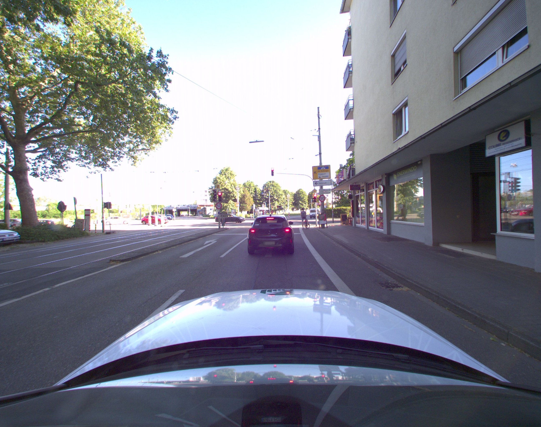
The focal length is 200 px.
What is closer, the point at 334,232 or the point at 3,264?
the point at 3,264

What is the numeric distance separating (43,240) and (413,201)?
71.7ft

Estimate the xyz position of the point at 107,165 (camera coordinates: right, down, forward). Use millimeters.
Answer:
(-17842, -4908, 21679)

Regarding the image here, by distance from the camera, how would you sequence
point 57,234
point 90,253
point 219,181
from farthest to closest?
point 219,181 → point 57,234 → point 90,253

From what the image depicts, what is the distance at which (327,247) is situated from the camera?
8.57m

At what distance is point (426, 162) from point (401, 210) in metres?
3.88

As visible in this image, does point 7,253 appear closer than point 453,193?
No

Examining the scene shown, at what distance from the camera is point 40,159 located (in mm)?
17056

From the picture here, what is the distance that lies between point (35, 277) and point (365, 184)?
15.3 m

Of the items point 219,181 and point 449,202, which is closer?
point 449,202

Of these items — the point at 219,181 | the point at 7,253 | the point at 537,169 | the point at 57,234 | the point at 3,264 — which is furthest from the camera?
the point at 219,181

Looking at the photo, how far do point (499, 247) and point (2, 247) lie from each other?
2169cm

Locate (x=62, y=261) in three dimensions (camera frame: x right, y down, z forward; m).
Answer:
(-6.93, 1.61, 6.63)

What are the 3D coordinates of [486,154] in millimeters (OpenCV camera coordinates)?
(5190, -1392, 4951)

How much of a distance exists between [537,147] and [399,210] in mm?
6831

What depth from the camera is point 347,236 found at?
34.8 feet

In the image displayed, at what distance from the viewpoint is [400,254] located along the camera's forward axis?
20.1 ft

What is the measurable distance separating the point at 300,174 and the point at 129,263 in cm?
1715

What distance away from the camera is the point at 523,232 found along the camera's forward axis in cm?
438

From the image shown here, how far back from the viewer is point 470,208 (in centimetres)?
710

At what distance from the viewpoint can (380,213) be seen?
12285 millimetres

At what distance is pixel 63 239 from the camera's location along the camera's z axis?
14.4 metres

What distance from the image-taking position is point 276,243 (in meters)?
6.98
